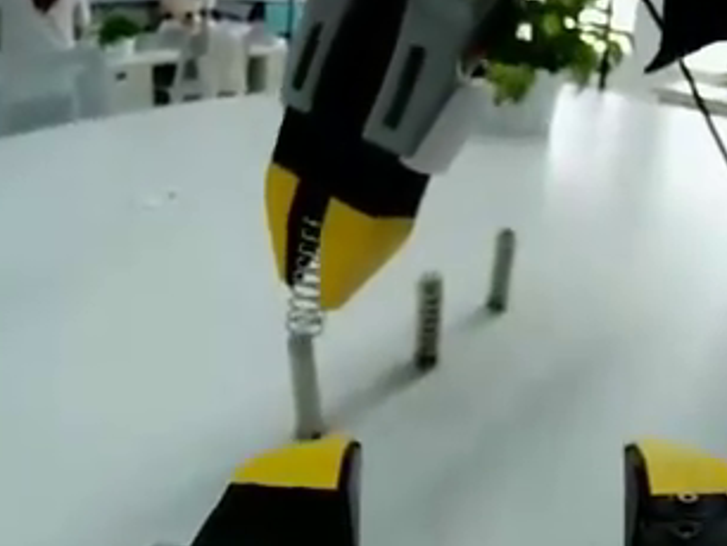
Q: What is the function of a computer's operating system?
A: An operating system manages the computer's hardware and provides services to the programs that run on it.
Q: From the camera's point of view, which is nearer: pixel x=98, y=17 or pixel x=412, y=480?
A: pixel x=412, y=480
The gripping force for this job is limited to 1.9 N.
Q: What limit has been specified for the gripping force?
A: 1.9 N
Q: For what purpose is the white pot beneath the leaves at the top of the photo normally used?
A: Holding a growing plant
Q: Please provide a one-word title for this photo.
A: Assembly
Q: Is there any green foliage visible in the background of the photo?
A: Yes, green foliage is visible in the background.
